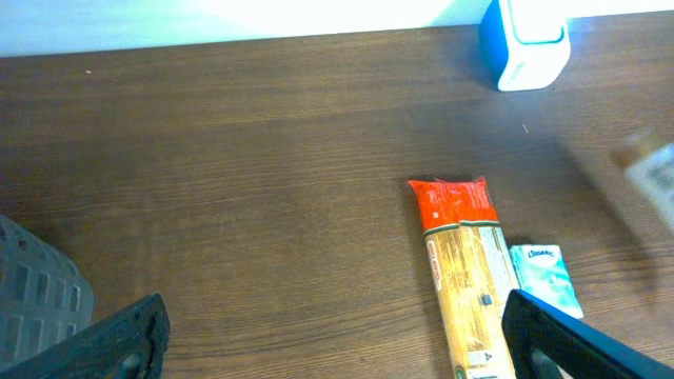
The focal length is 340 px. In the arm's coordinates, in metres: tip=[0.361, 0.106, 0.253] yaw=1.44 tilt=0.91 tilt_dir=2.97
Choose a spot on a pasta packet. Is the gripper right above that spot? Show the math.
Pasta packet: at (469, 275)
Going straight down, the gripper lands at: (323, 344)
Gap right in the image ≈ 0.142 m
Gap up in the image ≈ 0.064 m
Image right, in the arm's axes = (cos(yaw), sin(yaw)) = (cos(1.44), sin(1.44)) = (0.130, 0.991)
Image up, in the arm's axes = (-sin(yaw), cos(yaw)) = (-0.991, 0.130)
Move = gap right × image right + gap up × image up = 0.142 × (0.130, 0.991) + 0.064 × (-0.991, 0.130) = (-0.045, 0.149) m
Goal = tip + move = (0.361, 0.106) + (-0.045, 0.149) = (0.316, 0.255) m
Distance to move = √((-0.045)² + 0.149²) = 0.156 m
Lined up (within 0.02 m)? 0.156 ≥ 0.02, so no
